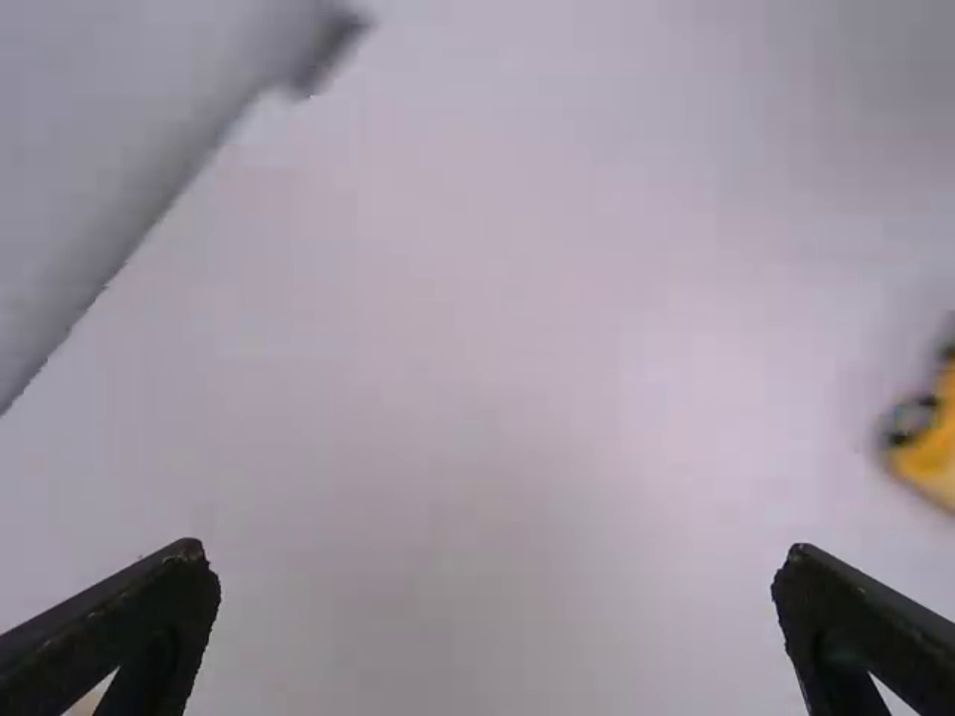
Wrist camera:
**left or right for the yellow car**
right

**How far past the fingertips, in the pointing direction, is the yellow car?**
5.3 inches

